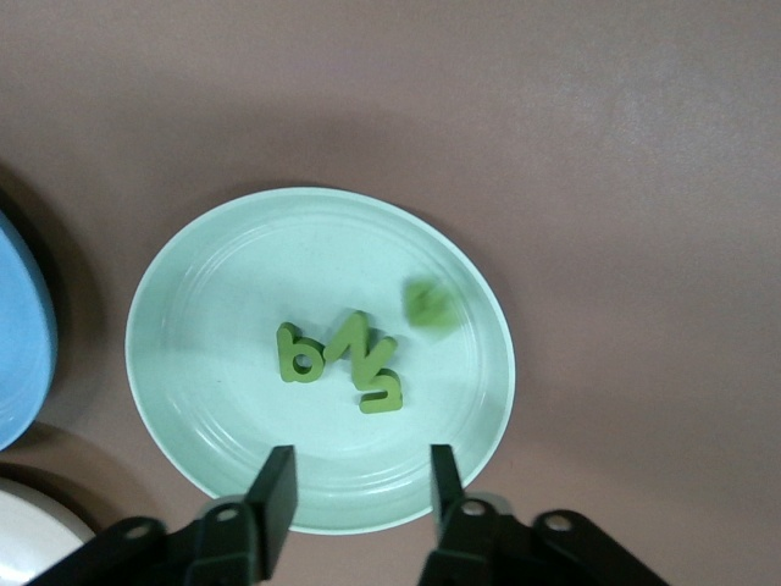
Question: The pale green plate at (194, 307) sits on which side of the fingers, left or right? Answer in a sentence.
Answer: I'm going with left.

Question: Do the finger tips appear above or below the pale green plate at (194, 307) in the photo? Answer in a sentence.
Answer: In the photo, the finger tips are below the pale green plate at (194, 307).

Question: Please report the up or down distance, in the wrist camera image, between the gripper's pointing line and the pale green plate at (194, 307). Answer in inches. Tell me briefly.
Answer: Roughly 1.7 in up.

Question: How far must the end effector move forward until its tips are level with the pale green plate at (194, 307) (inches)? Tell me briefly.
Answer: Approximately 3.4 in.

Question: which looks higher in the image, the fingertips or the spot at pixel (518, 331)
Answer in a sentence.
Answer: The spot at pixel (518, 331) is higher in the image.

